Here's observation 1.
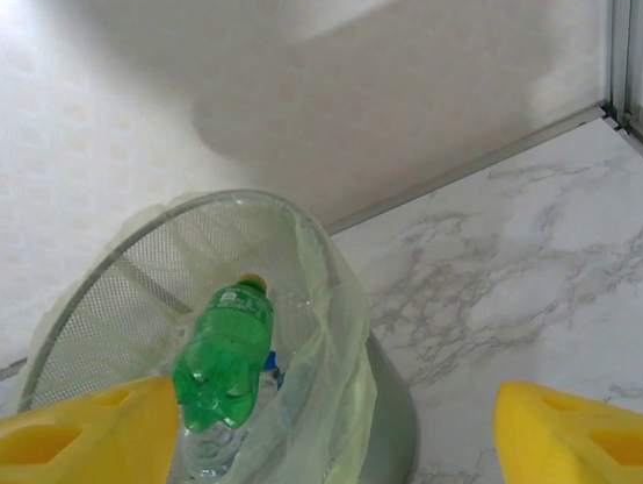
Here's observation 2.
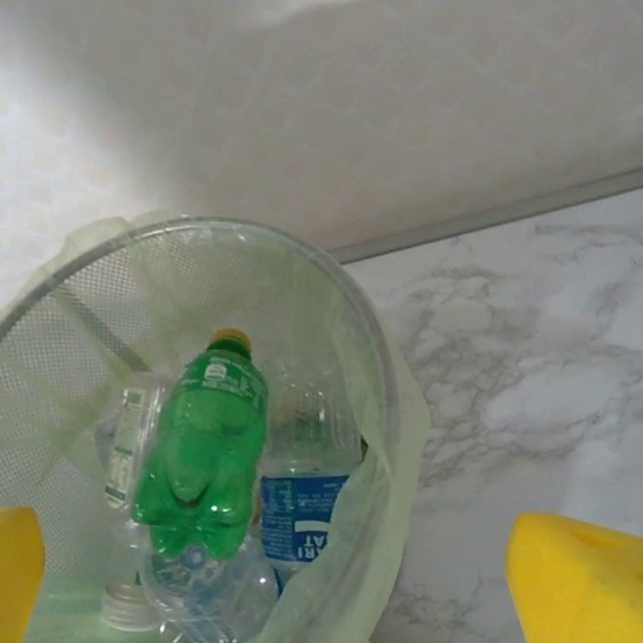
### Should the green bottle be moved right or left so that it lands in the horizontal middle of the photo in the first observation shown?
right

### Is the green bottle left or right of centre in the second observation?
left

